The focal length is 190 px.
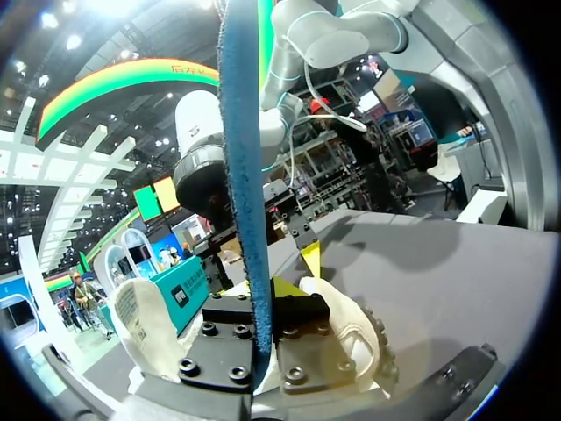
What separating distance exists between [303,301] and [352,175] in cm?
247.9

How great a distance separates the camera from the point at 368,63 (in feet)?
14.149

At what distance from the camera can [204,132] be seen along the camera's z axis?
0.216 m

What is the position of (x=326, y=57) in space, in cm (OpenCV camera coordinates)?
(10.1, -29.2, 25.6)

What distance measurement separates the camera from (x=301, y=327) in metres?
0.066

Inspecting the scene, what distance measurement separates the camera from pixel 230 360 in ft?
0.157

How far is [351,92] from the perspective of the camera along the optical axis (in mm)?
2116

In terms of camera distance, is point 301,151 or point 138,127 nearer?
point 301,151

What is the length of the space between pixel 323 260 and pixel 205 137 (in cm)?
35.9

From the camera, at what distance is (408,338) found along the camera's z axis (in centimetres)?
10.7

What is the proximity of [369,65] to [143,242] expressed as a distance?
995.0 cm

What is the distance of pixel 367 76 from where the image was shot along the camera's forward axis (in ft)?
14.859

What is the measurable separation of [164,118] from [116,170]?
2581 millimetres

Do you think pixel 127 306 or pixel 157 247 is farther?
pixel 157 247

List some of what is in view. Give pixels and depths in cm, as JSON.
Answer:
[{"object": "insole", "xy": [241, 175], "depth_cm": 4.6}, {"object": "shoe", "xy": [354, 320], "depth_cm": 8.5}]

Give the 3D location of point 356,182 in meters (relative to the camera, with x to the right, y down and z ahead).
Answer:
(1.087, -0.354, 2.262)

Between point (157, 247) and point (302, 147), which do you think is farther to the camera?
point (157, 247)

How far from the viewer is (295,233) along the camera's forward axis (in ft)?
0.573
